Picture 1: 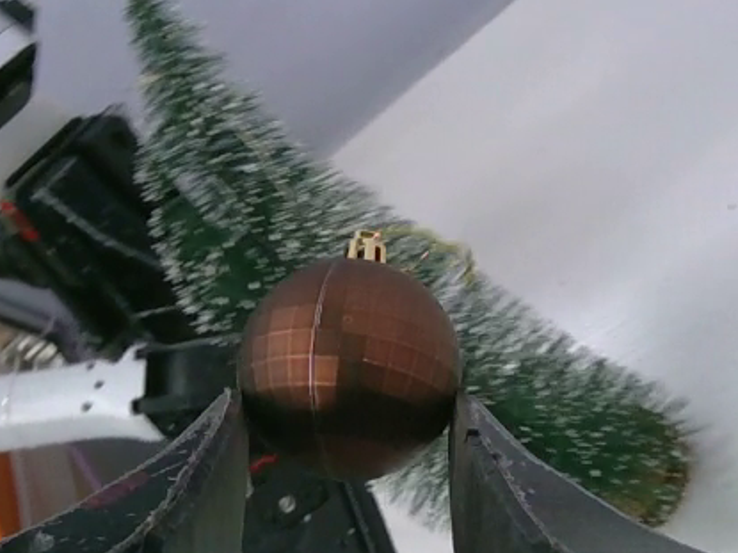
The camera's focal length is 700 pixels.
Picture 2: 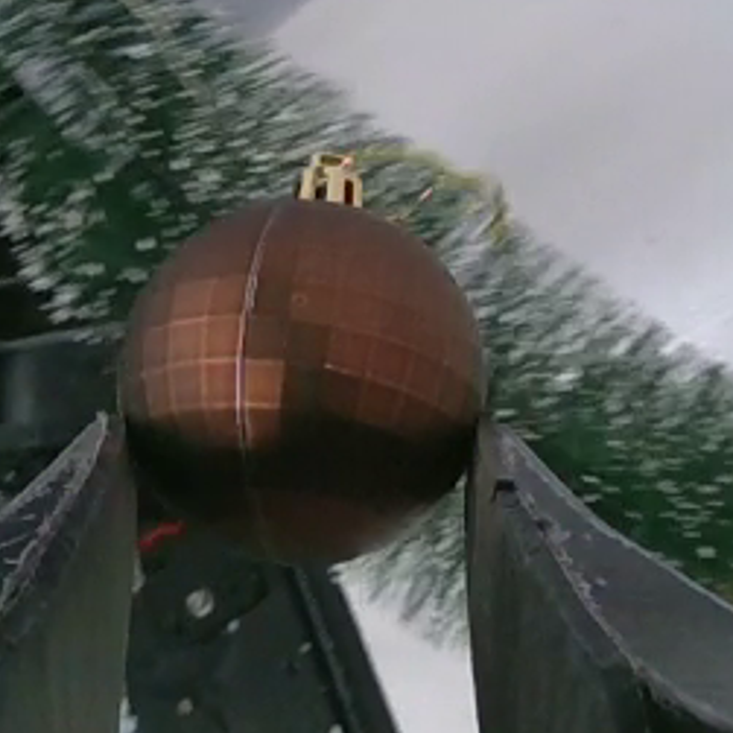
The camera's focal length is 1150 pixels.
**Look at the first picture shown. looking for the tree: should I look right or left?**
left

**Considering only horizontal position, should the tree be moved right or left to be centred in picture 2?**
right

